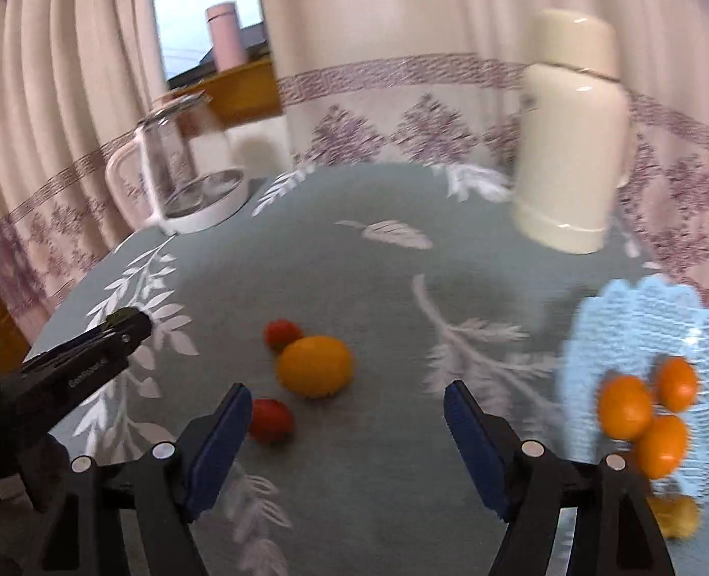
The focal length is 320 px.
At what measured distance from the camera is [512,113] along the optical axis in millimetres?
433

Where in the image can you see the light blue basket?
(658, 314)

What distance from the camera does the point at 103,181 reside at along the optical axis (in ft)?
1.860

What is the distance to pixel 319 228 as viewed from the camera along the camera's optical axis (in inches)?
13.53

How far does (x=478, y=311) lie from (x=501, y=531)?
15.5cm

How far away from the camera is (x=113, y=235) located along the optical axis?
0.632 meters

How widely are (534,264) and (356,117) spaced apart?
1.268 ft

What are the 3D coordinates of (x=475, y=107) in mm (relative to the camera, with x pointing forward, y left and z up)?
(409, -191, 285)

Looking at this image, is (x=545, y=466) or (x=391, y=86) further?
(x=391, y=86)

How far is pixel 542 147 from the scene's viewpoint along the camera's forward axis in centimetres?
23.9

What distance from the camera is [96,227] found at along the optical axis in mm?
632

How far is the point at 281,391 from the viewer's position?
0.639ft

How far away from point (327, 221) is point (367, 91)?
0.905ft

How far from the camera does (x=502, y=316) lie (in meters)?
0.215

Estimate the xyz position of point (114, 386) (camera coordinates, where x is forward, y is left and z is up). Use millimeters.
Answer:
(207, 212, -84)

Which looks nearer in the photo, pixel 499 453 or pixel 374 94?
pixel 499 453

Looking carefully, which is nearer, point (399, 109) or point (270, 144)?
point (399, 109)

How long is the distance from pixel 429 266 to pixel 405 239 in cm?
4.9
